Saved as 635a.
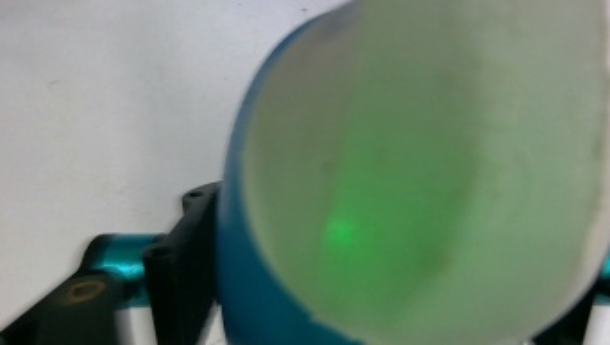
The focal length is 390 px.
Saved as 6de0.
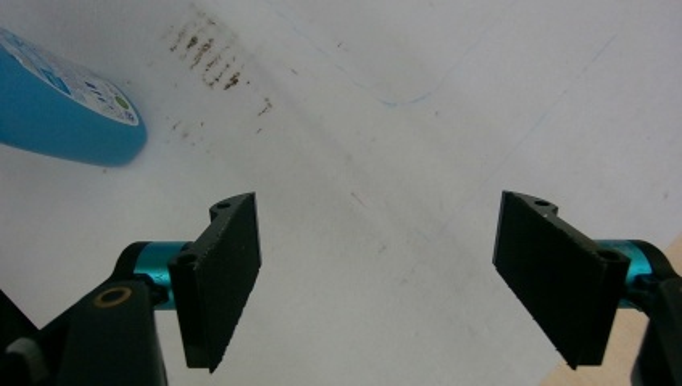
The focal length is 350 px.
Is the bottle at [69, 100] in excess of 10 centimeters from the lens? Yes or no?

yes

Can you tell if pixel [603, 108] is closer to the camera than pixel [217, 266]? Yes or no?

no

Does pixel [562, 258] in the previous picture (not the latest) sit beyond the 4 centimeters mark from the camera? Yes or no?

yes

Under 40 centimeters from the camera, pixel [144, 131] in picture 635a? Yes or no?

yes

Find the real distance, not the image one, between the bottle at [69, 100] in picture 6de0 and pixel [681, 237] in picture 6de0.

40.0 centimeters

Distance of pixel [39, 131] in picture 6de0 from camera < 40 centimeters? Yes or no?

yes

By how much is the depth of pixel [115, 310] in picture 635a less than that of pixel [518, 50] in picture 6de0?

19.4 centimeters

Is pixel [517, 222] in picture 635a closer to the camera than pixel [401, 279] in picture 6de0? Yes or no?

yes

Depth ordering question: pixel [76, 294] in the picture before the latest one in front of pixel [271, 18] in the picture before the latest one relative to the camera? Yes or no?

yes

